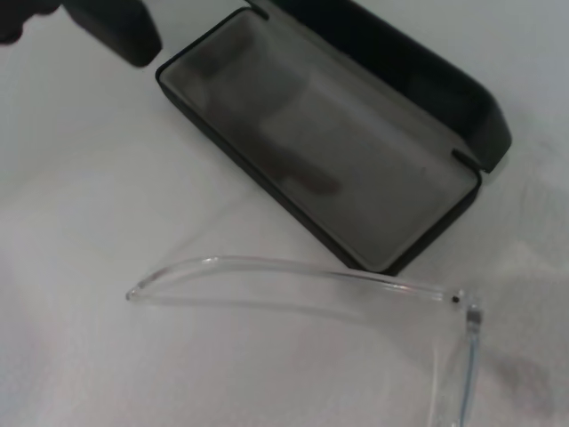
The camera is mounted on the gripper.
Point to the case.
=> (337, 152)
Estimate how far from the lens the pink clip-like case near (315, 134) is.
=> can't see any pink clip-like case
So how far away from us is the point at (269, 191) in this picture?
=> around 25.3 centimetres
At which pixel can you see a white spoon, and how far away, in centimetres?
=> not visible
